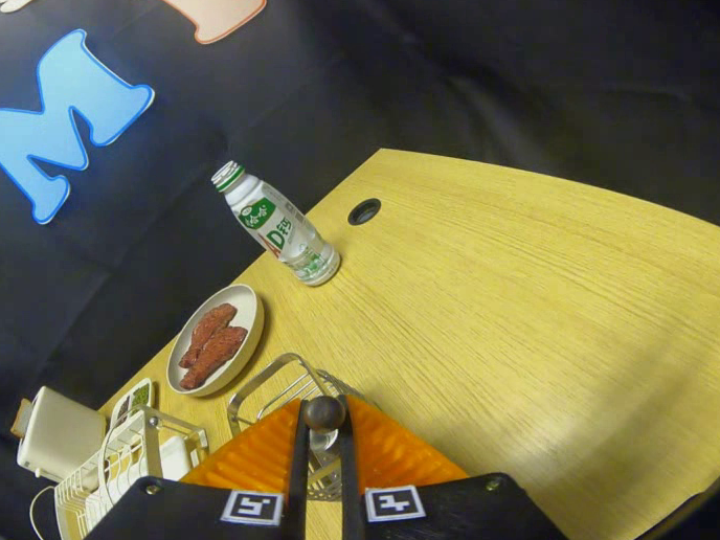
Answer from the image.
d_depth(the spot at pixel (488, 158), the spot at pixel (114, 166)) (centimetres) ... 23.7
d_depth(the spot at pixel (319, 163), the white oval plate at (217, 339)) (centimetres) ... 21.4
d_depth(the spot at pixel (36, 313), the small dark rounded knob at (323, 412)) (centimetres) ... 36.4
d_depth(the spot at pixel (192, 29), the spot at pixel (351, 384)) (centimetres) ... 14.9
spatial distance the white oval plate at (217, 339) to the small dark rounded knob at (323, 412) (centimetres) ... 37.3
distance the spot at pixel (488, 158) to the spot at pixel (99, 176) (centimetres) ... 83.1
